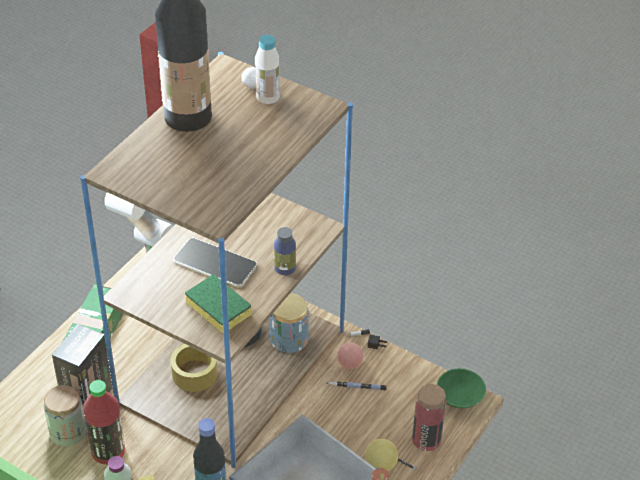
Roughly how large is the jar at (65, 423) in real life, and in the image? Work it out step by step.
Actual size ≈ 12.7 cm
Edge pixels: (59, 386), (70, 445)
Size in pixels = sqrt((70 - 59)^2 + (445 - 386)^2) = 60 px
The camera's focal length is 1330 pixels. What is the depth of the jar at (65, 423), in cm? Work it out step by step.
Distance = focal length * actual size / size in pixels = 1330 * 12.7 / 60 = 281.5 cm
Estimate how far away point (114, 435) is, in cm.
262.2
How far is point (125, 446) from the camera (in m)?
2.707
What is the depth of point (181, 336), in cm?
248.6
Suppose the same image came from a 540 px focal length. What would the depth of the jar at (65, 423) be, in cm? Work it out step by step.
Distance = focal length * actual size / size in pixels = 540 * 12.7 / 60 = 114.3 cm
